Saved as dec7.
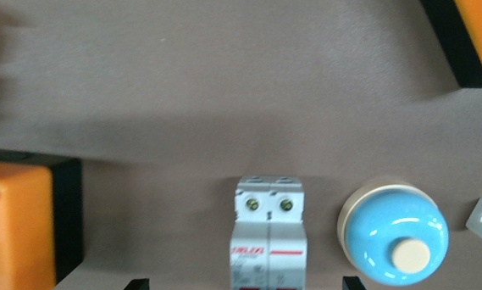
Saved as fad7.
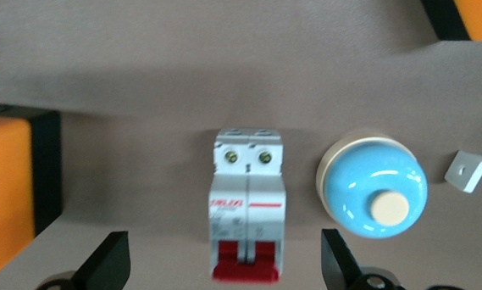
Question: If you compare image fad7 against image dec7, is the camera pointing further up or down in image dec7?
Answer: up

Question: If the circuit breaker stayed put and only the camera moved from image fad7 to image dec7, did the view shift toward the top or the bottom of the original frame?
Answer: the top

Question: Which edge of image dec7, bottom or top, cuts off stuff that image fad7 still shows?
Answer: bottom

